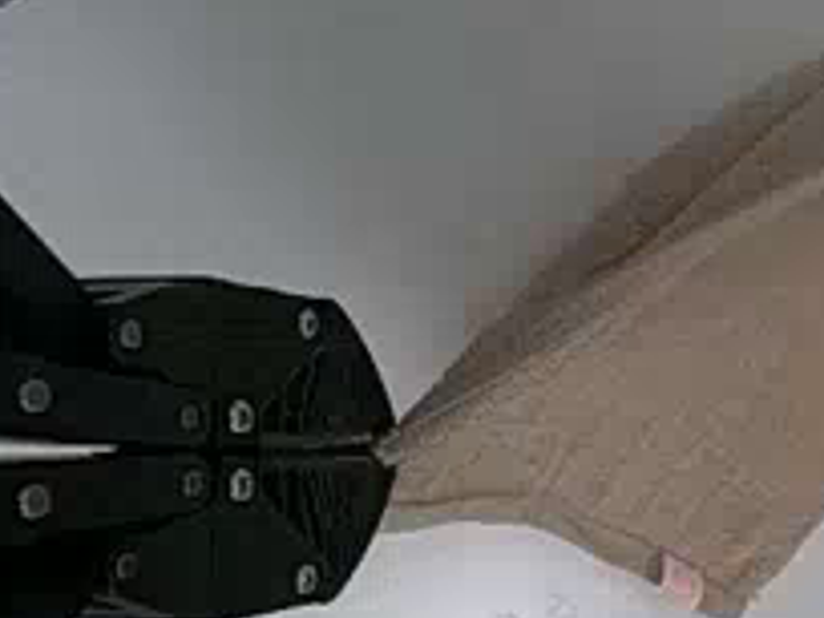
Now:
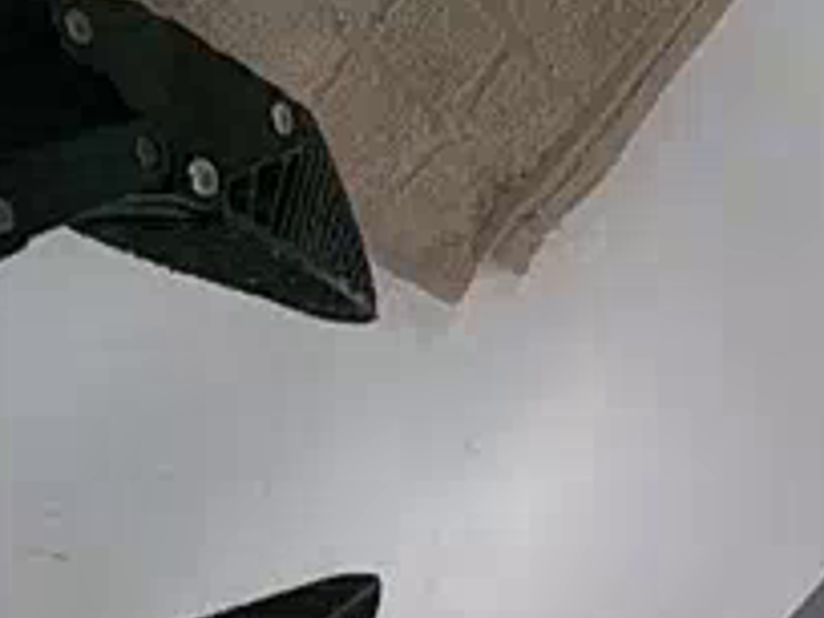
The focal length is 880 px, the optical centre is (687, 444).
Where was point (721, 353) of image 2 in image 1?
out of view
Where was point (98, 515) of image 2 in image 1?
out of view
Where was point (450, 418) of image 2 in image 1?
out of view
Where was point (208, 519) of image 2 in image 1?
out of view
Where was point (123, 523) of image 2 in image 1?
out of view
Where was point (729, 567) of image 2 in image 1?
out of view
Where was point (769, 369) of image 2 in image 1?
out of view
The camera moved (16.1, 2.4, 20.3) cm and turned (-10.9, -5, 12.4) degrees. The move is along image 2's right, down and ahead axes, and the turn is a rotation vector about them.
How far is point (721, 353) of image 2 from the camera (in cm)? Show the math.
Match in image 1: out of view, so can't triangulate
Depth ≈ 31.4 cm
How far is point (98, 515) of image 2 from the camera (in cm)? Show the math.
Match in image 1: out of view, so can't triangulate
Depth ≈ 24.4 cm
